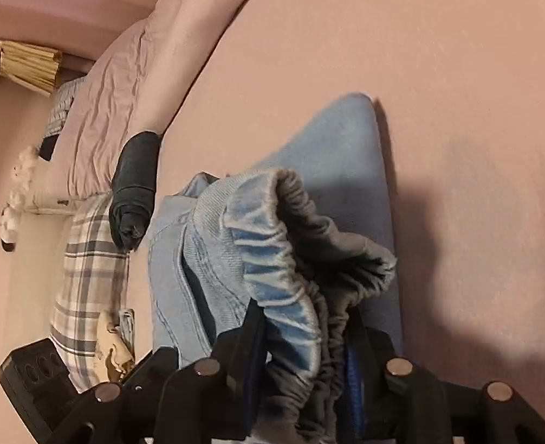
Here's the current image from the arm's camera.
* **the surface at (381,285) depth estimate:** 4 in
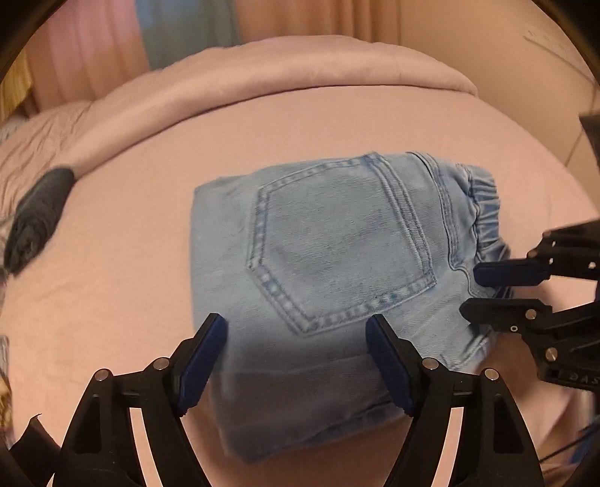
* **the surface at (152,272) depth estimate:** 6 in
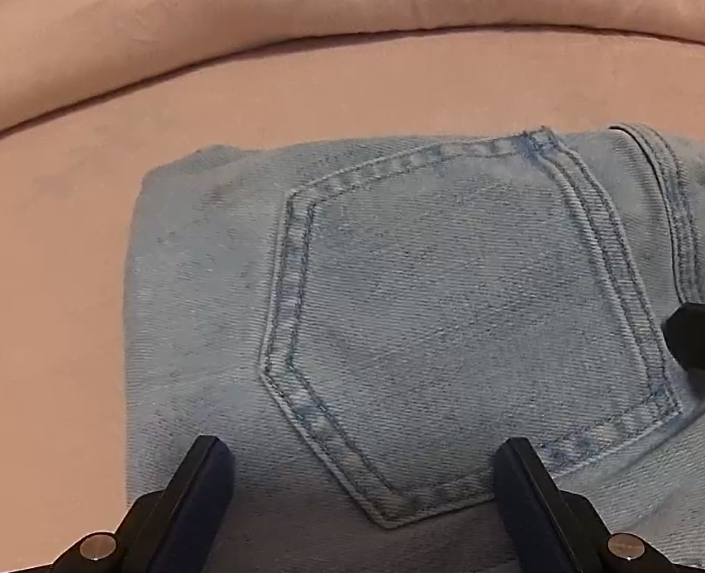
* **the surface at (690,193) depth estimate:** 5 in
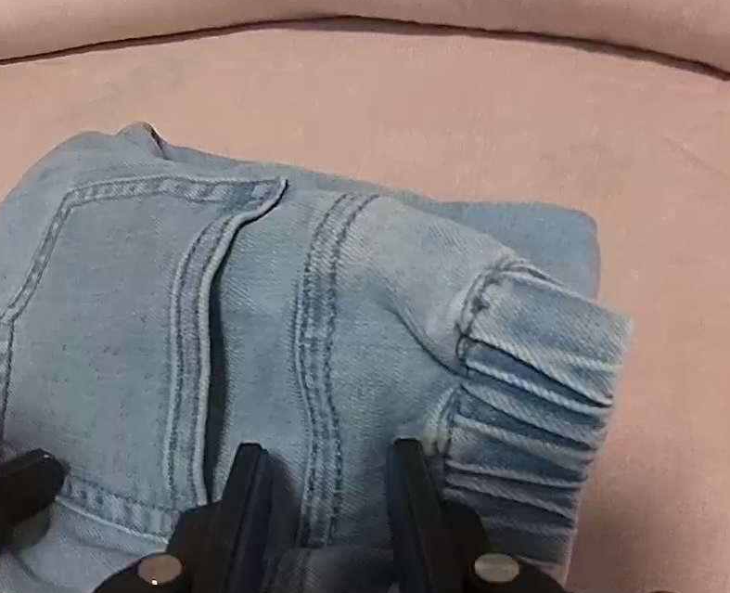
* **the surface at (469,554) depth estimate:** 3 in
